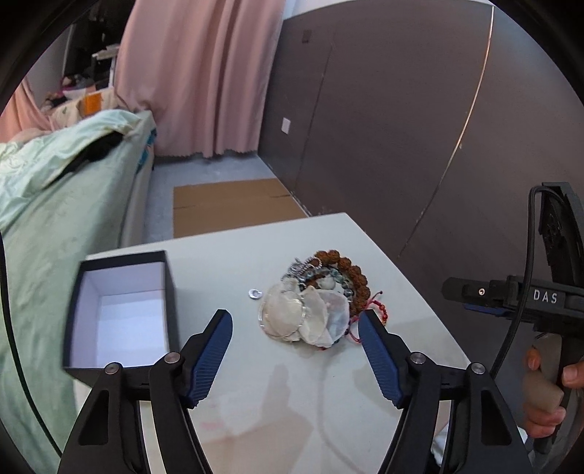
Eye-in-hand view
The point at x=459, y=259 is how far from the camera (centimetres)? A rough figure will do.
50 cm from the camera.

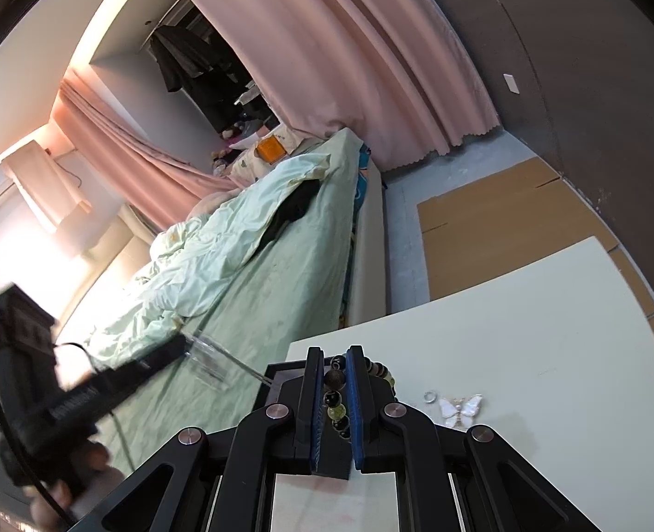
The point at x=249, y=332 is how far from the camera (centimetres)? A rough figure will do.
51 cm from the camera.

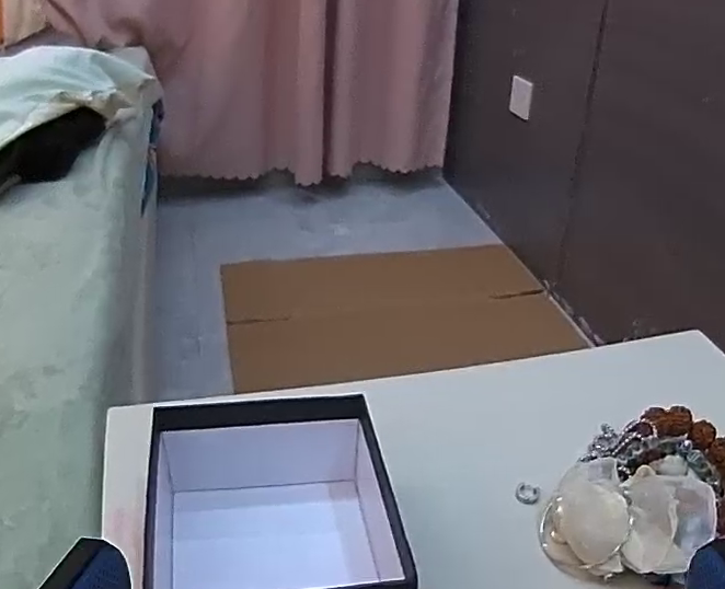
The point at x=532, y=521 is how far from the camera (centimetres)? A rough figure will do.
33 cm from the camera.

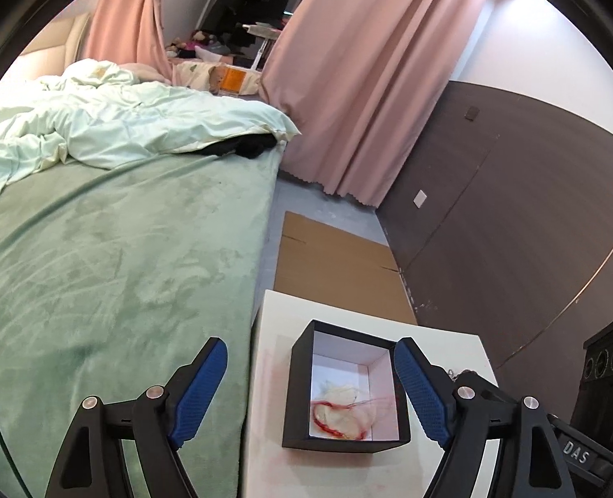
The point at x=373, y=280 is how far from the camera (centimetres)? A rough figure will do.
117 cm from the camera.

